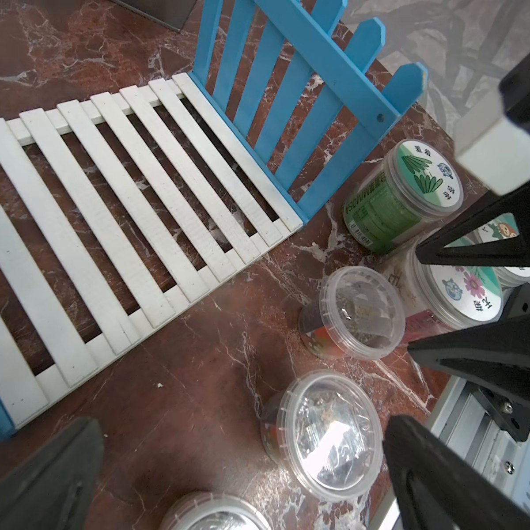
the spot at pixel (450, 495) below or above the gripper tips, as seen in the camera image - Below.
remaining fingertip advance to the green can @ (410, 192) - 21.4 centimetres.
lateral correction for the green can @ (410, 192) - Right.
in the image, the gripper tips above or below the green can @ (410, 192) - Below.
